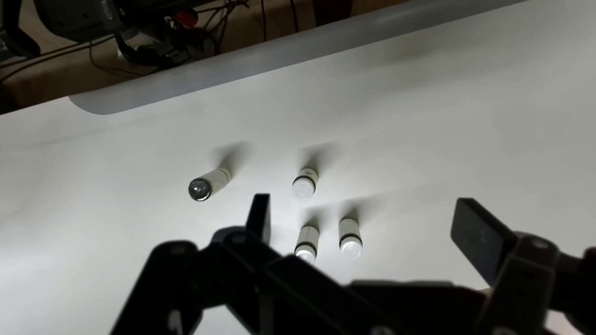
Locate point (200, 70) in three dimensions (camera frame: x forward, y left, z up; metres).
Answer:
(0.401, 0.117, 0.116)

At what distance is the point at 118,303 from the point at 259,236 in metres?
0.426

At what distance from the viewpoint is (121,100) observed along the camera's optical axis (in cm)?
41.2

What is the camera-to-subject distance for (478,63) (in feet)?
1.212

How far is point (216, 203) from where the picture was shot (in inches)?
16.50

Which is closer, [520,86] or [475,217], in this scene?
[475,217]

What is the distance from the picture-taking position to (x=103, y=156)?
42.4 cm

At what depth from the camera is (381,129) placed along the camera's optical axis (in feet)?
1.277

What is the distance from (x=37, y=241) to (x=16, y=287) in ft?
0.256

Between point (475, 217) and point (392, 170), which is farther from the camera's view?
point (392, 170)

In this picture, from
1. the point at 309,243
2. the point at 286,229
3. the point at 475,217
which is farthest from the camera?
the point at 286,229

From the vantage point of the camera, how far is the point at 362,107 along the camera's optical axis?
387mm

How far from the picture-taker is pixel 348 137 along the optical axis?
15.51 inches

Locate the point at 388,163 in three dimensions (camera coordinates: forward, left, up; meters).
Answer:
(0.394, -0.102, 0.007)

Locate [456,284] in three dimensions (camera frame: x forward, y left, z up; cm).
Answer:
(40.9, -18.7, -13.8)

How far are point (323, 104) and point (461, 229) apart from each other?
263 millimetres

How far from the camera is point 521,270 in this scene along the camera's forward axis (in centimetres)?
9.3

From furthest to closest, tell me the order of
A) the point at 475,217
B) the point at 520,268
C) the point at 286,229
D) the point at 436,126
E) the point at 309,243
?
the point at 286,229 > the point at 436,126 > the point at 309,243 > the point at 475,217 > the point at 520,268

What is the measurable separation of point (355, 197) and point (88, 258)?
35.3 centimetres

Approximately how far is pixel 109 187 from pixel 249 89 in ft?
0.713

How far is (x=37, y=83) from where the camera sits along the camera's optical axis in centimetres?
119.7

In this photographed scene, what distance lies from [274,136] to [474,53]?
23.7 cm

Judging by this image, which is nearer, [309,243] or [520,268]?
[520,268]
